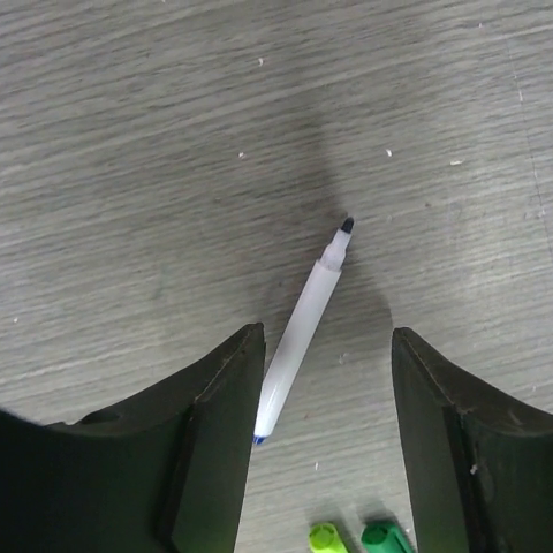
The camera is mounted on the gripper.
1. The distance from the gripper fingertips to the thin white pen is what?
Roughly 1.9 cm.
